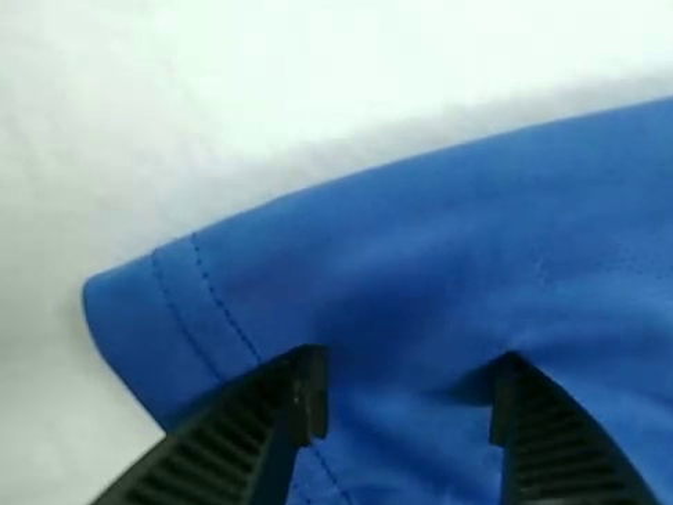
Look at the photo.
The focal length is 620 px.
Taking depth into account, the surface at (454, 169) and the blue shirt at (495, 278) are 2.4 cm apart.
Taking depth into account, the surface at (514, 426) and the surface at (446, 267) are 3.3 cm apart.
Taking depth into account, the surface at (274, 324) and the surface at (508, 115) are 6.0 cm apart.
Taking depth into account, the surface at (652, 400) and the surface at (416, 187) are 7.1 cm apart.
